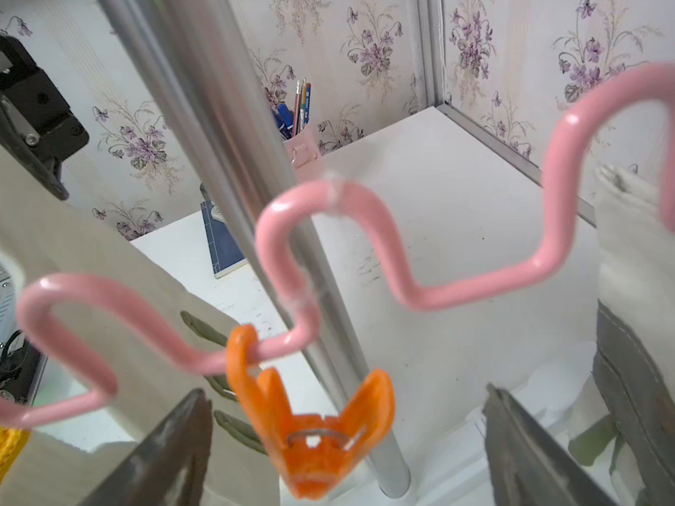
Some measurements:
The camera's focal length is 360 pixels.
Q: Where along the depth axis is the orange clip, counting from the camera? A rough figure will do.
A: 10 cm
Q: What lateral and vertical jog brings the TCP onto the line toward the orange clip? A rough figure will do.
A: left: 0 cm / down: 1 cm
